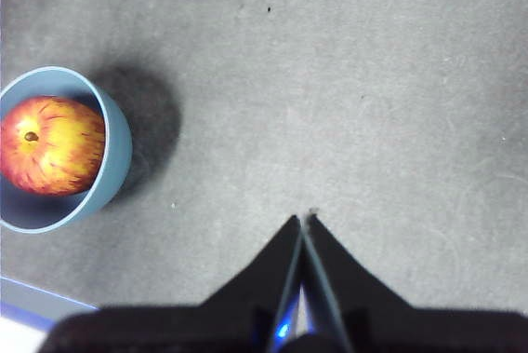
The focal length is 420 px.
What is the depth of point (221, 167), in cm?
32.3
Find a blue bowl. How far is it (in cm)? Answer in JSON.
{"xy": [28, 212], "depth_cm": 31.5}
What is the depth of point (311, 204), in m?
0.299
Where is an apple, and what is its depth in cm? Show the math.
Position in the image: (52, 140)
Opposite edges: (52, 96), (52, 195)
Size in pixels = 195 - 96 = 99 px
True size ≈ 7.2 cm
Distance from the camera = focal length · true size / size in pixels = 420 · 7.2 / 99 = 30.5 cm
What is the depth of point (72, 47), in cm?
38.0
